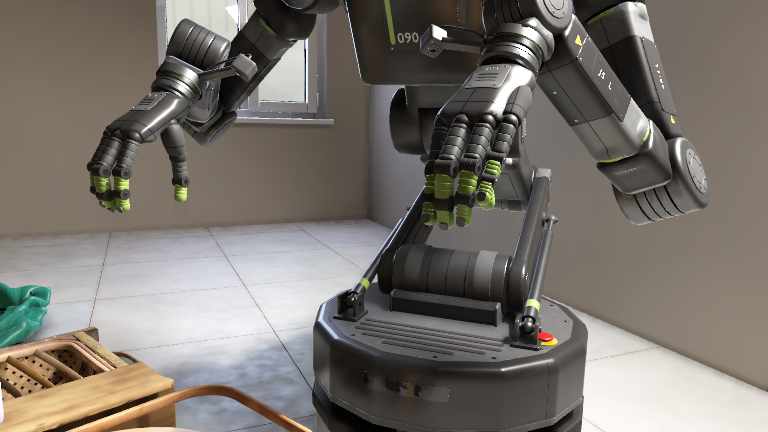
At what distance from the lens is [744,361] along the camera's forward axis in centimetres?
136.9

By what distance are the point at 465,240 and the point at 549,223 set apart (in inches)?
51.54

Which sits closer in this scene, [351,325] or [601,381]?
[351,325]

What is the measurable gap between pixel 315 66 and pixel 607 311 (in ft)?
7.600

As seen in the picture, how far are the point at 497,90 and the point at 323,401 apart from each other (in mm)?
718

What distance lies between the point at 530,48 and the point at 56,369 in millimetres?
950

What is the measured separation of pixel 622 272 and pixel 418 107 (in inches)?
40.78

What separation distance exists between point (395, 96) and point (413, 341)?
45.0 cm

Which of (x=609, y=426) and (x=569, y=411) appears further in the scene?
(x=609, y=426)

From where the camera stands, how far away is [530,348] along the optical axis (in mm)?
909

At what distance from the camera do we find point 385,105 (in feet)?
10.723

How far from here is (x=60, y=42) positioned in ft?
9.153

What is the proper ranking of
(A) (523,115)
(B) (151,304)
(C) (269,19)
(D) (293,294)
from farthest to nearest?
(D) (293,294) → (B) (151,304) → (C) (269,19) → (A) (523,115)

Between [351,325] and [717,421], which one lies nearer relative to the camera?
[351,325]

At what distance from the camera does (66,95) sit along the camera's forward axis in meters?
2.836

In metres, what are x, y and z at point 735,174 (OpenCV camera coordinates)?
(0.864, -0.102, 1.368)

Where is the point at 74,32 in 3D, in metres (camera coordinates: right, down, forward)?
(-1.561, -0.926, 2.807)

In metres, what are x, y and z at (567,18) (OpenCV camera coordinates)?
(0.187, -0.201, 0.567)

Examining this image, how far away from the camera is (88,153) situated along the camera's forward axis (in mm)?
2917

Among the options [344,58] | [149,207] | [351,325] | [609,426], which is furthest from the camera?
[344,58]

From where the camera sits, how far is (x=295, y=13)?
92.5 cm

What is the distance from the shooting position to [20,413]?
0.713 m

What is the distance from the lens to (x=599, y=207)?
177.9 centimetres
